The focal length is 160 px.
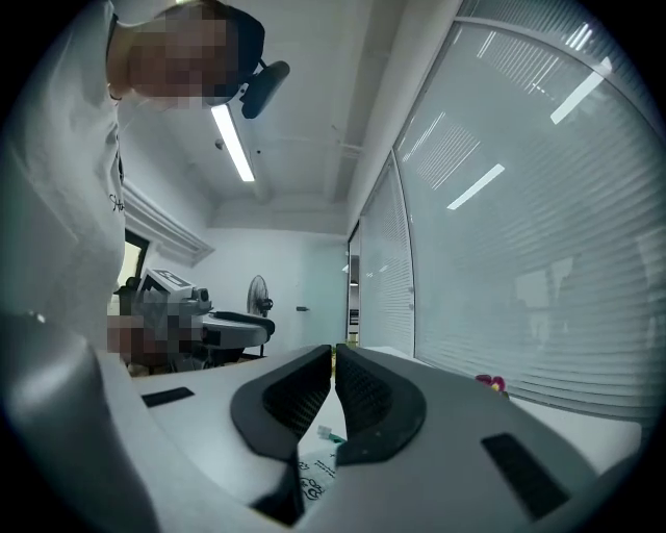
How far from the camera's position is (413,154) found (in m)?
0.835

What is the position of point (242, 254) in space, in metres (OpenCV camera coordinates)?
(-1.793, -0.278, 2.820)

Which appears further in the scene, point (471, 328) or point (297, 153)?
point (297, 153)

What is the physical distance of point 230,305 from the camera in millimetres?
2546

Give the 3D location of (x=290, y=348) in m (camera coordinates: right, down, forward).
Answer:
(-0.752, 1.366, 2.486)

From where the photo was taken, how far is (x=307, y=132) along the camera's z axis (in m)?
1.907

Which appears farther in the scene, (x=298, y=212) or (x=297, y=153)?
(x=298, y=212)

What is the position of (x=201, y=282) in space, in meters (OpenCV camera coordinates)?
(-2.658, 0.278, 2.585)

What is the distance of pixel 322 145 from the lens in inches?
83.71

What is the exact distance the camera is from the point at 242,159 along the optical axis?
5.427 ft

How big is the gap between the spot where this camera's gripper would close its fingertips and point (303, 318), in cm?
270.6

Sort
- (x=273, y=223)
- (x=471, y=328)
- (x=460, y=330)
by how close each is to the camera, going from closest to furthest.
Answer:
(x=471, y=328) < (x=460, y=330) < (x=273, y=223)

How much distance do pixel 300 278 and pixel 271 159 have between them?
7.225 ft

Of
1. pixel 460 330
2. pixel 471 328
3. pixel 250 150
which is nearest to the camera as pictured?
pixel 471 328

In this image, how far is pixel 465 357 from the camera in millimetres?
433

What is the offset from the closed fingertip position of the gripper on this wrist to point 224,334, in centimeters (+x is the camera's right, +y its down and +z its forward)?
(-12.5, 2.6, 5.1)

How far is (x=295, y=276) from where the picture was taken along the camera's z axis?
110.51 inches

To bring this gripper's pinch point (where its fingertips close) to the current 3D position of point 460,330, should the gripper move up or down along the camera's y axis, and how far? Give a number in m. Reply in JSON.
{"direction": "down", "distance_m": 0.185}

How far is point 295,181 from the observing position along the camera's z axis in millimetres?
2917

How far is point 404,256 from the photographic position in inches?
38.56

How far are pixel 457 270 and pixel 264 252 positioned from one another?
298.5cm

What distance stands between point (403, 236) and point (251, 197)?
11.529 feet

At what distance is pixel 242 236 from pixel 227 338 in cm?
334.2

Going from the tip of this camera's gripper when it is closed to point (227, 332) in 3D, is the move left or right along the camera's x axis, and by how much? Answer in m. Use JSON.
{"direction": "left", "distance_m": 0.122}

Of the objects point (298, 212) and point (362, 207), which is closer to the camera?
point (362, 207)

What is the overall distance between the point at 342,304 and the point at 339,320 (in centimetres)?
28.1

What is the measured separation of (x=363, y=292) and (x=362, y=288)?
51mm
